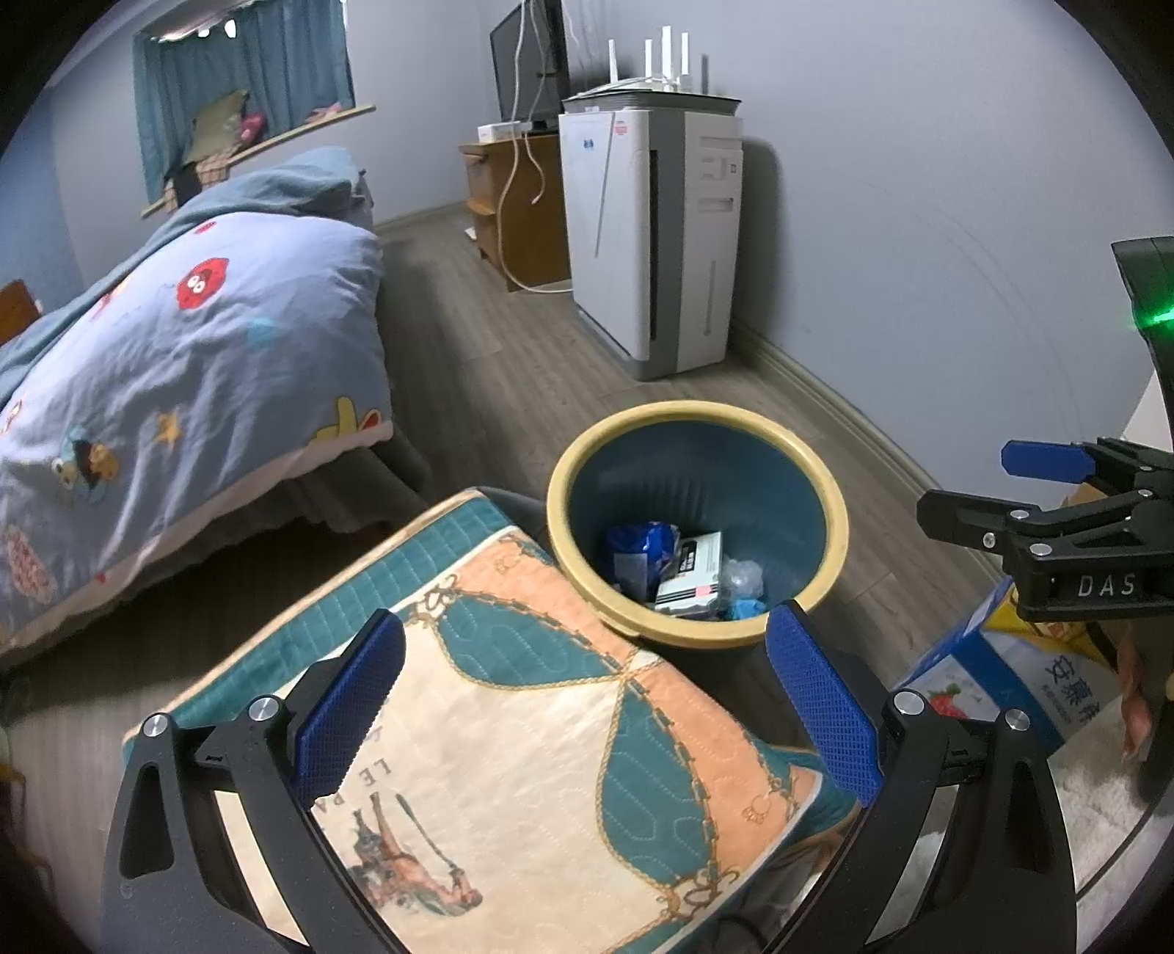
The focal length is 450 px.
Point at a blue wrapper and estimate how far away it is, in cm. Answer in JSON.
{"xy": [637, 551], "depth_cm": 48.3}
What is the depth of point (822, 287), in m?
0.706
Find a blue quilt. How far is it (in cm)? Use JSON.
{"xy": [226, 369], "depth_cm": 33.6}
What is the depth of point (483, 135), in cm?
104.9
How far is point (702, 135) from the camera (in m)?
0.600
